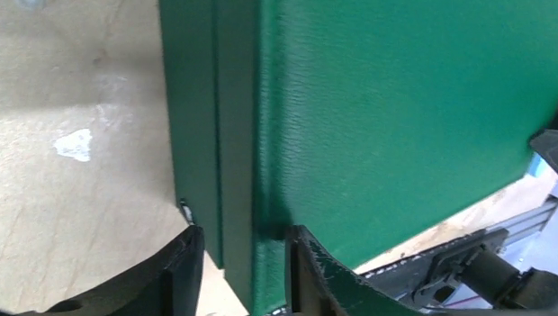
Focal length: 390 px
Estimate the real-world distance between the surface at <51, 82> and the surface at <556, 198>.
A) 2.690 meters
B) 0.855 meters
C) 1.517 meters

B)

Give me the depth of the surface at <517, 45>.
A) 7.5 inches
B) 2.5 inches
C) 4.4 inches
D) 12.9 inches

A)

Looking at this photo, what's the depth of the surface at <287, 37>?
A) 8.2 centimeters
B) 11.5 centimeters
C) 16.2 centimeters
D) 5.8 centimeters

B)

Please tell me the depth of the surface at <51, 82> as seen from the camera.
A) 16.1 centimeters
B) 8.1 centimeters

A)

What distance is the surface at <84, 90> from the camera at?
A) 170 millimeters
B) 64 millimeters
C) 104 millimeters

A)

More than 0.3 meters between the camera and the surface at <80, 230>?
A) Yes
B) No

B)

